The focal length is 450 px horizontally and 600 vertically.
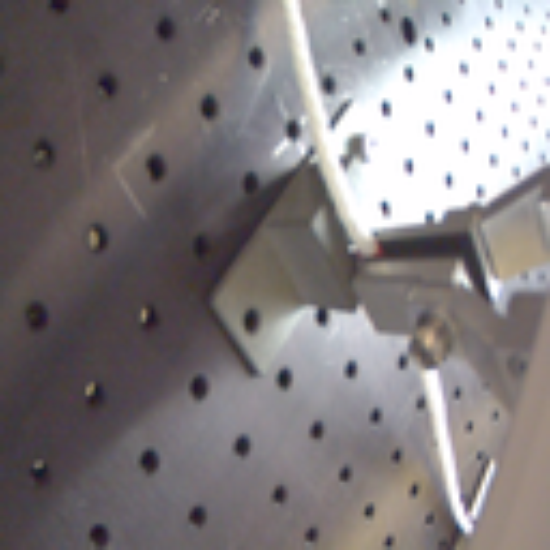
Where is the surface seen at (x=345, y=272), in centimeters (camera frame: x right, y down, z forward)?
(2.1, -0.1, 14.2)

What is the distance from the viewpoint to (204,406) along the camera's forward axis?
146 millimetres

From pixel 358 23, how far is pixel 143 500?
0.534ft

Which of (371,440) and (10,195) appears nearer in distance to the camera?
(10,195)

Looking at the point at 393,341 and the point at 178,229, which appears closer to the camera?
the point at 178,229

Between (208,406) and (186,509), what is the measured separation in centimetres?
2.8

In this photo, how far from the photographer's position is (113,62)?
0.402ft

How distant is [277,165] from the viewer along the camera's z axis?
6.23 inches

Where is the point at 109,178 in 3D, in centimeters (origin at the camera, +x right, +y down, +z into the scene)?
(-4.9, -2.2, 12.4)

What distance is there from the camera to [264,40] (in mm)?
153

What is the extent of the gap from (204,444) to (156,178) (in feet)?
0.222

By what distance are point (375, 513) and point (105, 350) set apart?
14.0 centimetres

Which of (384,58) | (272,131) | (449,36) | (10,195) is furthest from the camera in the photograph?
(449,36)

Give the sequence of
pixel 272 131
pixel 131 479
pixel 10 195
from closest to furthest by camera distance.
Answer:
pixel 10 195 → pixel 131 479 → pixel 272 131

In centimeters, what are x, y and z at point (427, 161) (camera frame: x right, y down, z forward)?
(7.2, -4.3, 21.0)

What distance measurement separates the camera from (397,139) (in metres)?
0.196

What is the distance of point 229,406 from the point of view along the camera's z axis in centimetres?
15.2

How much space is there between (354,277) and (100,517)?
97mm

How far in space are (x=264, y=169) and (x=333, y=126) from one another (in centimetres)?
3.4

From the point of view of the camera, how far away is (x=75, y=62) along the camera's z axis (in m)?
0.116

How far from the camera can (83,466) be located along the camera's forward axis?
0.123m

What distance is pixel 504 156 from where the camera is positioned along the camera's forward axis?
260mm

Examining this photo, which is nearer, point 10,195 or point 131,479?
point 10,195
